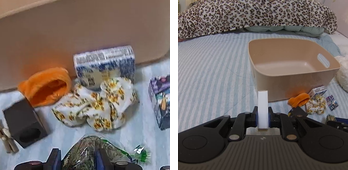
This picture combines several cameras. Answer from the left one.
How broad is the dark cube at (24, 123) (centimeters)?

Roughly 3.5cm.

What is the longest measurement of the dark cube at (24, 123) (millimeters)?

I'd guess 49mm.

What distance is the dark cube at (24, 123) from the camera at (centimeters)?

21.5cm or so.

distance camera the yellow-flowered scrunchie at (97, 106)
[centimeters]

I'd estimate 20.5cm.

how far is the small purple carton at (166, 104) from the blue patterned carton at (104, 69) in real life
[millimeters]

About 73mm, straight-line.

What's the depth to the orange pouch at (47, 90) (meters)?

0.249m, roughly.

